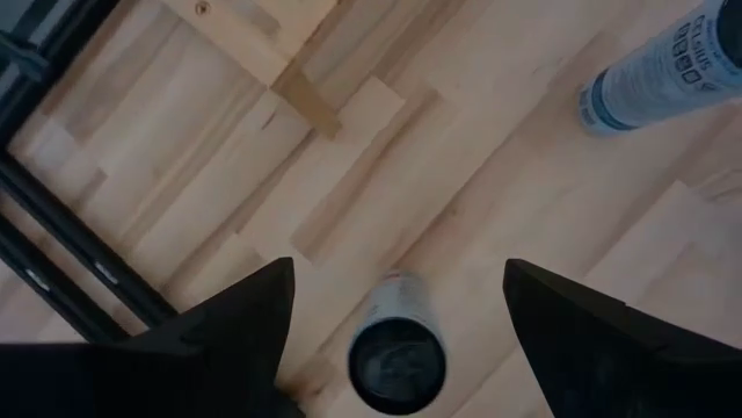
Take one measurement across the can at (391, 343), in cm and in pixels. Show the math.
Real size ≈ 4.9 cm
Edges: (351, 343), (442, 343)
Size in pixels = 442 − 351 = 91 px
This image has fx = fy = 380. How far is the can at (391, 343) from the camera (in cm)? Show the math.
Distance = focal length × real size ÷ size in pixels = 380 × 4.9 ÷ 91 = 20.5 cm
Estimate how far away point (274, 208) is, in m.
0.366
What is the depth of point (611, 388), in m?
0.067
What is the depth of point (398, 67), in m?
0.357
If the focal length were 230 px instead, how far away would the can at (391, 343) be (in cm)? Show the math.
Distance = focal length × real size ÷ size in pixels = 230 × 4.9 ÷ 91 = 12.4 cm
